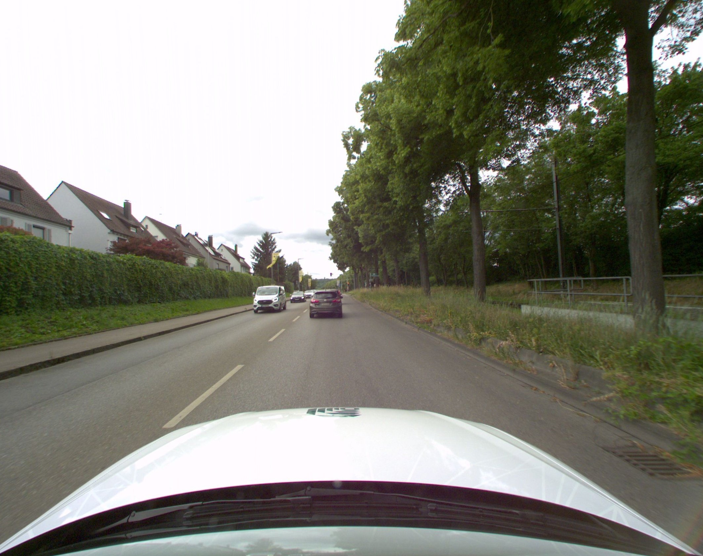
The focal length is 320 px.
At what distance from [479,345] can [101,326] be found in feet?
47.0

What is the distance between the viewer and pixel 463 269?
46.8 meters

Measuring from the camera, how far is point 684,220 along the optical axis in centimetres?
2001

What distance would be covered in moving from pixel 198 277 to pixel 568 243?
1281 inches

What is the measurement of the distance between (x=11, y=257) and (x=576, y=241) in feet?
111

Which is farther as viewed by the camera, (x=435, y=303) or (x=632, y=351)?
(x=435, y=303)

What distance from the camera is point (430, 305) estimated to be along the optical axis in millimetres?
12197

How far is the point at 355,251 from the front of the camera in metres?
34.6

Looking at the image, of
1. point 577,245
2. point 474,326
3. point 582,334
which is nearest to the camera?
point 582,334

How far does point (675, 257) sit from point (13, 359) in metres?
31.5

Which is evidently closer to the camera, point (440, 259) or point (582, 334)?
point (582, 334)

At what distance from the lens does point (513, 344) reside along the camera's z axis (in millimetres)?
6416

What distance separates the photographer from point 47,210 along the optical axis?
84.1 feet

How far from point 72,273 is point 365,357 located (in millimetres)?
14641

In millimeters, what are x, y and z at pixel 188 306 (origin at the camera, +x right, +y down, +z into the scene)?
(-11895, 2037, 22496)

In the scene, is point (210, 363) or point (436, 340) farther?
point (436, 340)

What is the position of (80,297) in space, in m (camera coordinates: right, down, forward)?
(-12.87, 0.91, 14.28)

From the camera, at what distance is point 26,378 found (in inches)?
234

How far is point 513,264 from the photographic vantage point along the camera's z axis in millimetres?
39360

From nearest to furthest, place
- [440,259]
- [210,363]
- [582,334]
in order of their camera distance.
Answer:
[582,334] < [210,363] < [440,259]

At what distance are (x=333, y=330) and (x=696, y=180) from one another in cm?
2345

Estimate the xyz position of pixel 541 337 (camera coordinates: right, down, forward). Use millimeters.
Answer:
(3281, 1019, 5836)

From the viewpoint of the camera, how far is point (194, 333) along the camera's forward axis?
12403 mm
